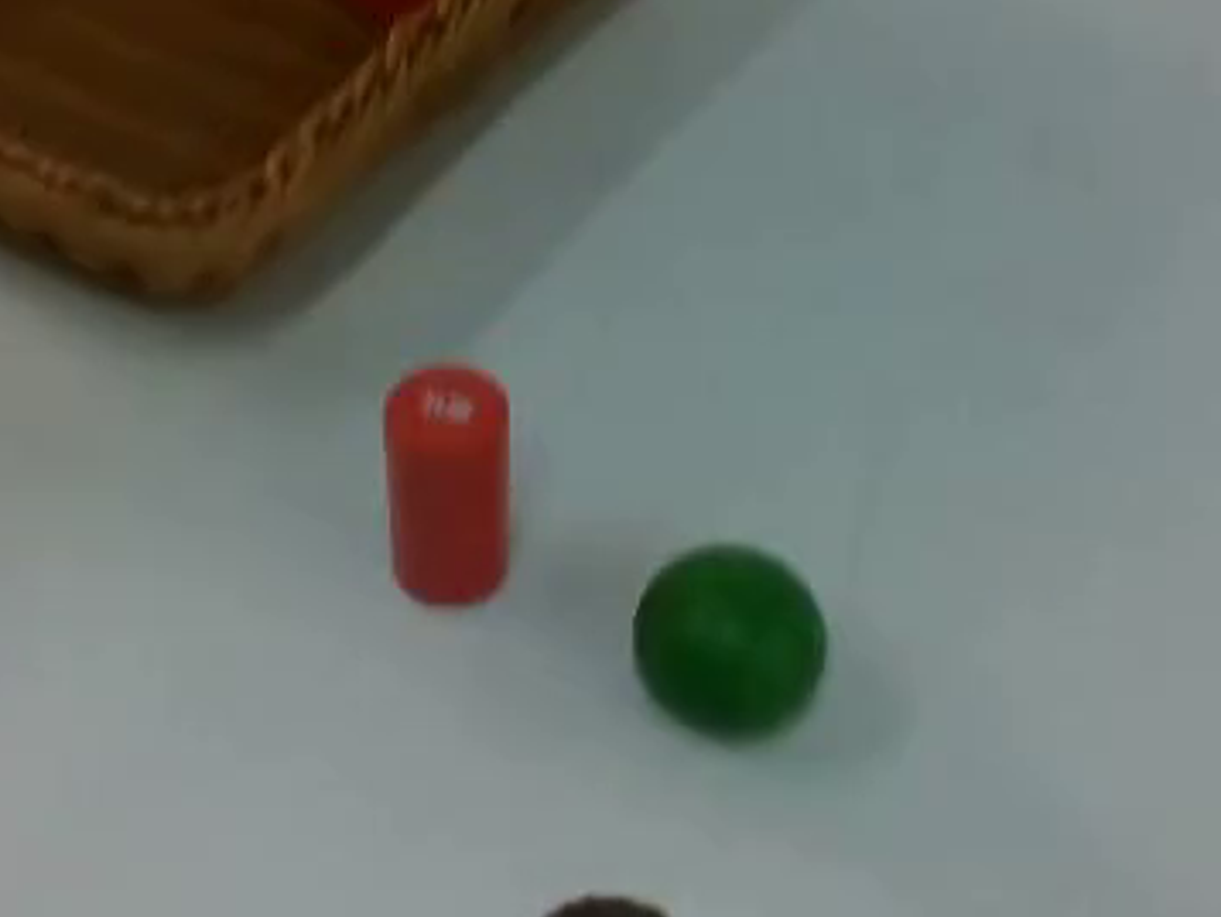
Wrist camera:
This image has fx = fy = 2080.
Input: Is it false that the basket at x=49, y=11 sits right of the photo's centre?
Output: yes
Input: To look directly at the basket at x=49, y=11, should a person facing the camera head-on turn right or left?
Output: right
